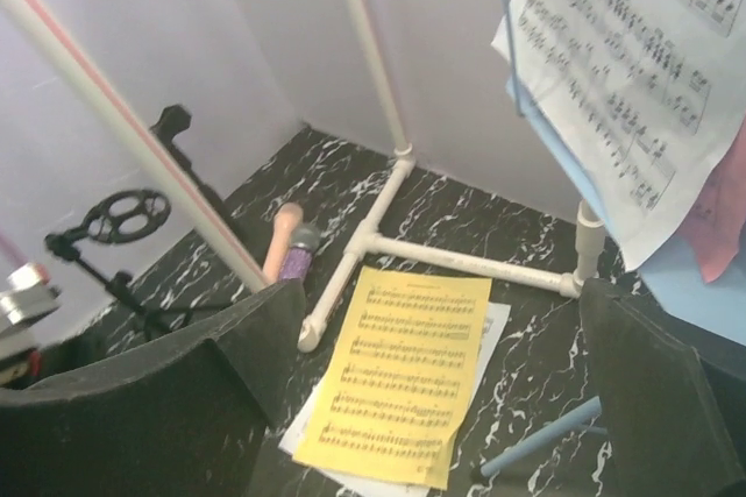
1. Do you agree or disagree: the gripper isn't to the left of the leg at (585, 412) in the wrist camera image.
disagree
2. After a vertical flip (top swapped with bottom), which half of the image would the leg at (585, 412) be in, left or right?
right
